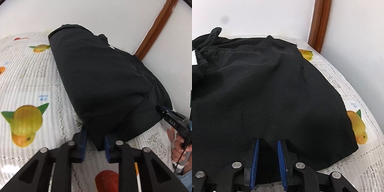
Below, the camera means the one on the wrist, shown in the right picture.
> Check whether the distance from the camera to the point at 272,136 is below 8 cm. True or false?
false
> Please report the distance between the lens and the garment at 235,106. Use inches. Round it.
approx. 6 in
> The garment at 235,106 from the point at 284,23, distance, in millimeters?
approx. 442 mm
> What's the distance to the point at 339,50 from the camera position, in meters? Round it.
approx. 0.40 m
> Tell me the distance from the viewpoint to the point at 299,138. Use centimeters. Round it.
approx. 13 cm
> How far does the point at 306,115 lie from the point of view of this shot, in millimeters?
approx. 154 mm
